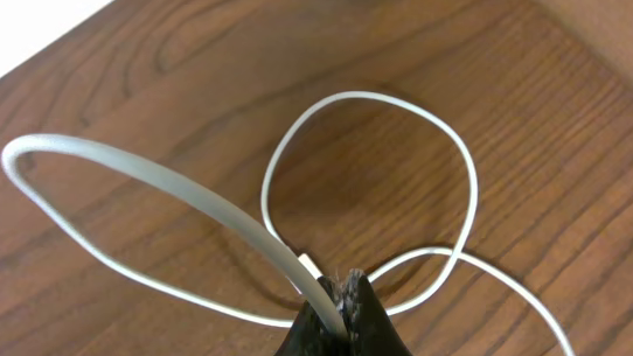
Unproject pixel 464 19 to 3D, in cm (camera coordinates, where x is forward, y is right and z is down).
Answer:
(20.4, 8.2, -8.8)

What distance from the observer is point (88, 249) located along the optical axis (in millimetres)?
198

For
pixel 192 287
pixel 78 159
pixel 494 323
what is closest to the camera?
pixel 494 323

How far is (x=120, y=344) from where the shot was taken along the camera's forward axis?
0.185 metres

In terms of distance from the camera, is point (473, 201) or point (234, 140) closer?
point (473, 201)

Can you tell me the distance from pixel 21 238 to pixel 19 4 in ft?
0.408

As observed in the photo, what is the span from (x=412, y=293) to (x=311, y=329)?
0.120 m

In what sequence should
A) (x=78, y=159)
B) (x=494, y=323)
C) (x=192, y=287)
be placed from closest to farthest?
(x=494, y=323) → (x=192, y=287) → (x=78, y=159)

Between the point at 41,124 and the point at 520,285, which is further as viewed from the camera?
the point at 41,124

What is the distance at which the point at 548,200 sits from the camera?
17.6cm

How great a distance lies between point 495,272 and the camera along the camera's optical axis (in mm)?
171

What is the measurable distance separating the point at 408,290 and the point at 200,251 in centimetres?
10.3

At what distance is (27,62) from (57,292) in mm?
138

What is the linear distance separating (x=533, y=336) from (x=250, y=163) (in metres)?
0.156

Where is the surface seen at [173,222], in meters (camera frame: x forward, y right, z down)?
(0.196, -0.073, 0.023)

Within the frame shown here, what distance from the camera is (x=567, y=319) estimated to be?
16.3cm

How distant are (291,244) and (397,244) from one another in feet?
0.169

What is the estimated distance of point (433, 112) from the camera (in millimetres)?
194

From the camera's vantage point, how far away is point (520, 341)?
164 mm

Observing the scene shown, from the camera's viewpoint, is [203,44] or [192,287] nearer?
[192,287]

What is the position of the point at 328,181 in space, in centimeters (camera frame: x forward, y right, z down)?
(19.2, 0.6, 0.2)

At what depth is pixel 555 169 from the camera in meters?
0.179

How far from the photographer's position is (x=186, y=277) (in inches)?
7.43
